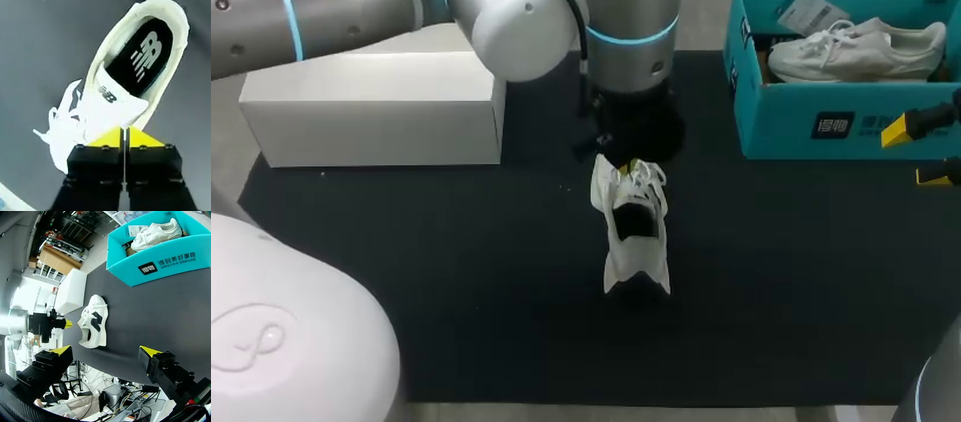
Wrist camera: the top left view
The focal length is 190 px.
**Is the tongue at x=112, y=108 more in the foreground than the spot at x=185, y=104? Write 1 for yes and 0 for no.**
1

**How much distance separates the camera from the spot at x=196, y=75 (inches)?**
I'd estimate 9.5 inches.

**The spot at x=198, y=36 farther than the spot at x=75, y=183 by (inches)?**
Roughly 5.7 inches farther from the camera.

